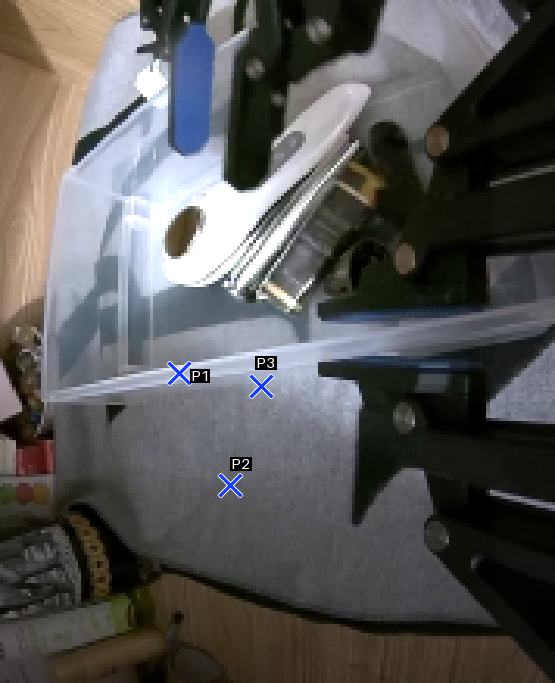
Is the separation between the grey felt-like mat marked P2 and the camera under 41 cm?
yep
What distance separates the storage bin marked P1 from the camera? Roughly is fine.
13 cm or so.
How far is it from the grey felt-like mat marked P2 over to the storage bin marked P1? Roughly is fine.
About 10 cm apart.
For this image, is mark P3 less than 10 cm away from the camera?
nope
